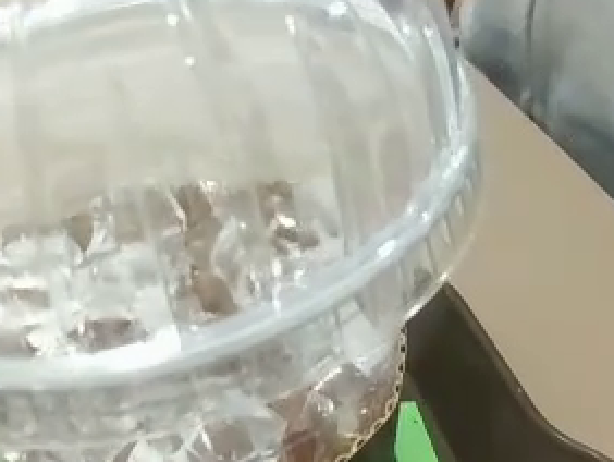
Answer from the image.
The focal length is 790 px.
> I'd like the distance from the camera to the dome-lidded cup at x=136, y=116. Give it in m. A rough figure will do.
0.08
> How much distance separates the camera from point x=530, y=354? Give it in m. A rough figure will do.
0.26
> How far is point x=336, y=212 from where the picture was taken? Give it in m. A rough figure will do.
0.08
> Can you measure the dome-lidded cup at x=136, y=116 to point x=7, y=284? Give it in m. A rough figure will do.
0.02
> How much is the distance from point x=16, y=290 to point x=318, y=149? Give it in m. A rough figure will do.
0.03
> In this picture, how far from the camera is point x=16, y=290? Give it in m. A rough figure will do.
0.08
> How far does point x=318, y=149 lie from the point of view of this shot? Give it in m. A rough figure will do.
0.08
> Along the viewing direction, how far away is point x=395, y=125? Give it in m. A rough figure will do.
0.08
